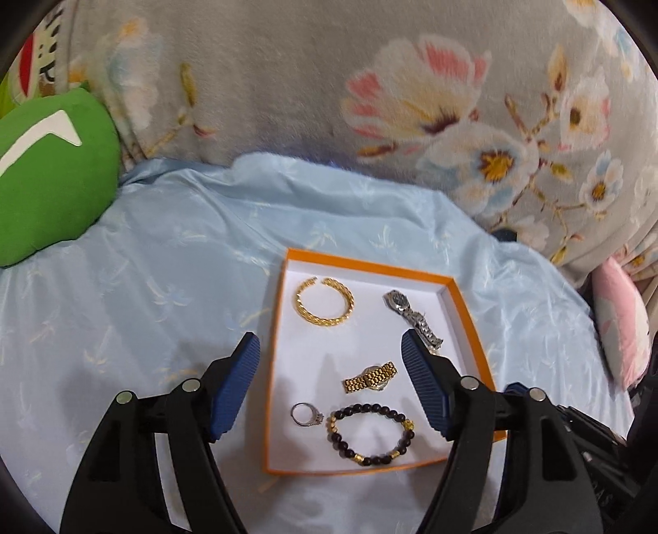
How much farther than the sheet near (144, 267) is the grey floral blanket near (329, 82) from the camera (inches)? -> Depth-wise, the grey floral blanket near (329, 82) exceeds the sheet near (144, 267) by 1.8 in.
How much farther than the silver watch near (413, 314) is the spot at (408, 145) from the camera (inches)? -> Depth-wise, the spot at (408, 145) exceeds the silver watch near (413, 314) by 2.3 in.
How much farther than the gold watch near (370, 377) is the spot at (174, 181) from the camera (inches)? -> Depth-wise, the spot at (174, 181) exceeds the gold watch near (370, 377) by 4.6 in.
